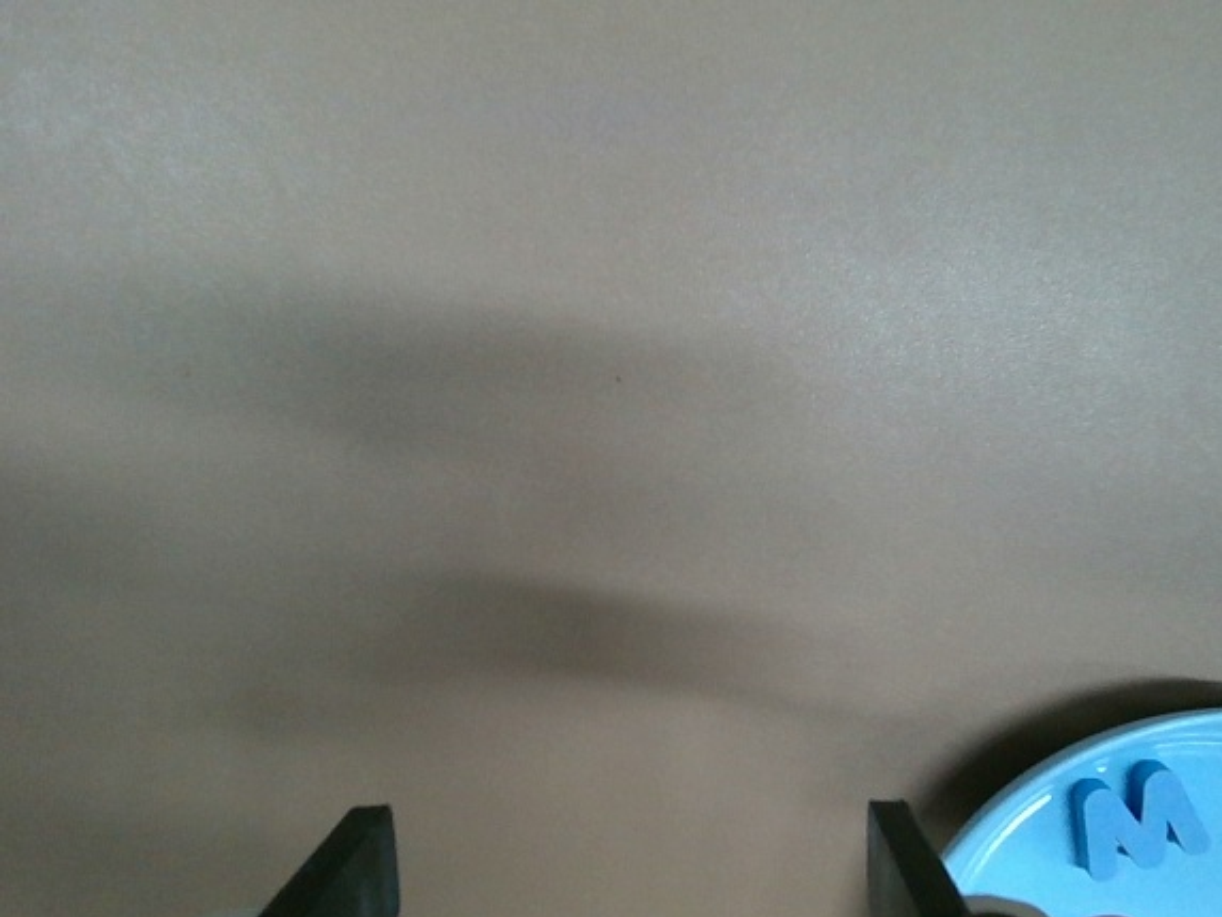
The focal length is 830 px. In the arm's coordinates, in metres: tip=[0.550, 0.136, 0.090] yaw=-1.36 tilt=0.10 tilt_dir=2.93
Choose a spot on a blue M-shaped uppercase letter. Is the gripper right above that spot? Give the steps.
Blue M-shaped uppercase letter: pixel (1105, 826)
Spot straight below the gripper: (661, 644)
Offset right in the image ≈ 0.136 m
Offset up in the image ≈ -0.057 m
Image right, in the arm's axes = (cos(yaw), sin(yaw)) = (cos(-1.36), sin(-1.36)) = (0.209, -0.978)
Image up, in the arm's axes = (-sin(yaw), cos(yaw)) = (0.978, 0.209)
Move = offset right × image right + offset up × image up = 0.136 × (0.209, -0.978) + (-0.057) × (0.978, 0.209) = (-0.027, -0.145) m
Goal = tip + move = (0.550, 0.136) + (-0.027, -0.145) = (0.523, -0.009) m
Distance to move = √((-0.027)² + (-0.145)²) = 0.147 m
Lined up (within 0.02 m)? 0.147 ≥ 0.02, so no
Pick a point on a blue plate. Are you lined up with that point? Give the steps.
Blue plate: pixel (1210, 826)
Spot straight below the gripper: (661, 644)
Offset right in the image ≈ 0.173 m
Offset up in the image ≈ -0.061 m
Image right, in the arm's axes = (cos(yaw), sin(yaw)) = (cos(-1.36), sin(-1.36)) = (0.209, -0.978)
Image up, in the arm's axes = (-sin(yaw), cos(yaw)) = (0.978, 0.209)
Move = offset right × image right + offset up × image up = 0.173 × (0.209, -0.978) + (-0.061) × (0.978, 0.209) = (-0.024, -0.182) m
Goal = tip + move = (0.550, 0.136) + (-0.024, -0.182) = (0.526, -0.046) m
Distance to move = √((-0.024)² + (-0.182)²) = 0.184 m
Lined up (within 0.02 m)? 0.184 ≥ 0.02, so no
